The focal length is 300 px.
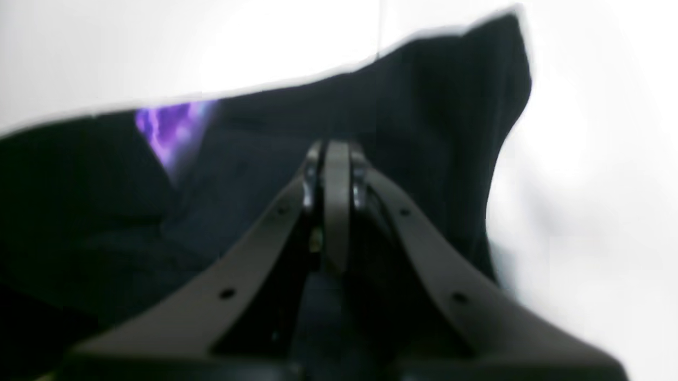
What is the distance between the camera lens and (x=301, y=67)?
0.20 metres

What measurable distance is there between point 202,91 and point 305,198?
7.01 inches

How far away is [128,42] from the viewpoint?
24.9 cm

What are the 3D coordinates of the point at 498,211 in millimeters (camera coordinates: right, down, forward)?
(91, 12, 169)

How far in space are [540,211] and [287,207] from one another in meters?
0.15

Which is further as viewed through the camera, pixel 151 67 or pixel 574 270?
pixel 151 67

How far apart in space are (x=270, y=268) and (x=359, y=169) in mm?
48

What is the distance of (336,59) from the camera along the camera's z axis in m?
0.19

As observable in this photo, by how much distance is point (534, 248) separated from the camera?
167 millimetres

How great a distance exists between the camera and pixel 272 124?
19.2 centimetres

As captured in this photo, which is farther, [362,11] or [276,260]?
[362,11]

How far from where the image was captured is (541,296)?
167 mm

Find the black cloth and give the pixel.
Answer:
[428,114]

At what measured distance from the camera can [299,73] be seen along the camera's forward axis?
7.70 inches

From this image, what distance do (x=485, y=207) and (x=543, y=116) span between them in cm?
5.9

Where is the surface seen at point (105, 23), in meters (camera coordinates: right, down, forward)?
(-0.204, -0.147, 0.258)

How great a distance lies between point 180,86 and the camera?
0.753 ft

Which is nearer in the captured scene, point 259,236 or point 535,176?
point 259,236
